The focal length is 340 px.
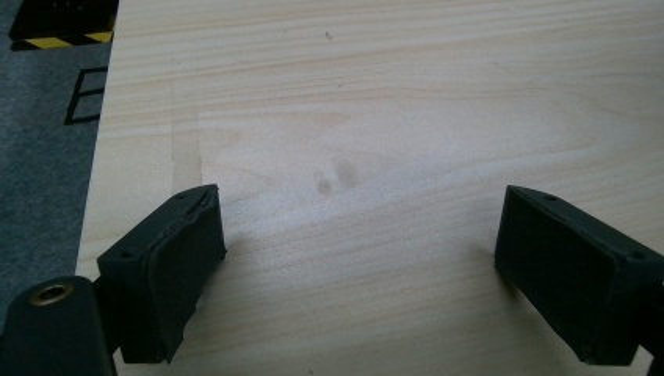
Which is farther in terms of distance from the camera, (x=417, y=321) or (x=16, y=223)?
(x=16, y=223)

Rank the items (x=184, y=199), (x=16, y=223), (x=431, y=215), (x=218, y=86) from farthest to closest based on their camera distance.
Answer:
(x=16, y=223), (x=218, y=86), (x=431, y=215), (x=184, y=199)

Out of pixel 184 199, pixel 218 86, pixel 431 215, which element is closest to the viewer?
pixel 184 199

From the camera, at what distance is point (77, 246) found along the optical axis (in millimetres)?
710

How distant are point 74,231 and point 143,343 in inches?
33.29

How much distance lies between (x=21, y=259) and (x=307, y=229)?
0.882 metres

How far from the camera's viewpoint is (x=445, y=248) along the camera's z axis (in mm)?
102

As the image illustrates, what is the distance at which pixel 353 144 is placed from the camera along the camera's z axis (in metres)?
0.119

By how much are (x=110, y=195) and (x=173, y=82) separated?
0.049 m

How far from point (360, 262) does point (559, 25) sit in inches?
5.61

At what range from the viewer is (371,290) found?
96mm

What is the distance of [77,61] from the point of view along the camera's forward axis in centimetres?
96.7

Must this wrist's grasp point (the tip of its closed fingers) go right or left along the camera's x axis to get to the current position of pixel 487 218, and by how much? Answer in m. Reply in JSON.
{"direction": "right", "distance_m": 0.038}

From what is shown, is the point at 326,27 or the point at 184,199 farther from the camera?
the point at 326,27

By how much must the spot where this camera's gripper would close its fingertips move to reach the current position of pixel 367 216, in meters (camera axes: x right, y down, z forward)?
(0.001, 0.002, -0.007)

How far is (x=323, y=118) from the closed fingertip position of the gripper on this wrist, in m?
0.037

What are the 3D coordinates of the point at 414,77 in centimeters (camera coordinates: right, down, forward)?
(3.2, -4.4, 13.4)

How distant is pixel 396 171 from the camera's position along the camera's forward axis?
0.375ft

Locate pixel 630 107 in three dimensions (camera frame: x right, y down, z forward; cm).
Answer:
(11.4, -3.1, 12.9)

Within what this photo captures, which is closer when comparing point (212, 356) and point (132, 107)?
point (212, 356)

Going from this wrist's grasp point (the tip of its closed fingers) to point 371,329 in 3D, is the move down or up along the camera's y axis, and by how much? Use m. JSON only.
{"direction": "down", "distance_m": 0.031}

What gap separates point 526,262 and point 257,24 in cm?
13.5

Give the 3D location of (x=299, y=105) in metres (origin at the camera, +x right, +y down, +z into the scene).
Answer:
(-0.012, -0.031, 0.127)

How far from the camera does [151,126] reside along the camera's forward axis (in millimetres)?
120

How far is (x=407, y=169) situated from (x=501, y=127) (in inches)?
1.52

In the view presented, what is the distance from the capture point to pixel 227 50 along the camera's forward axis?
0.138 metres

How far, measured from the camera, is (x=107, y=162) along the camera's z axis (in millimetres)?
114
